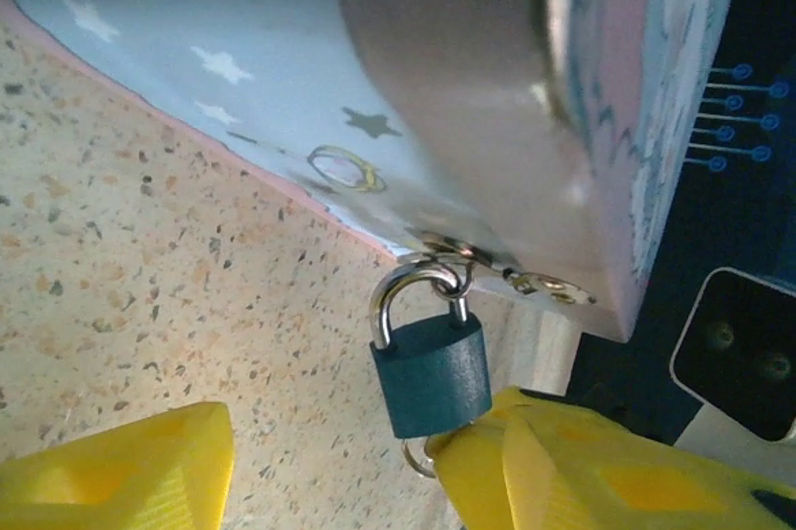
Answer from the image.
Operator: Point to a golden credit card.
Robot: Golden credit card not found
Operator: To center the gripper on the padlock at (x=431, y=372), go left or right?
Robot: right
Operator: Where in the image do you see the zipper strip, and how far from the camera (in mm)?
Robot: Not found
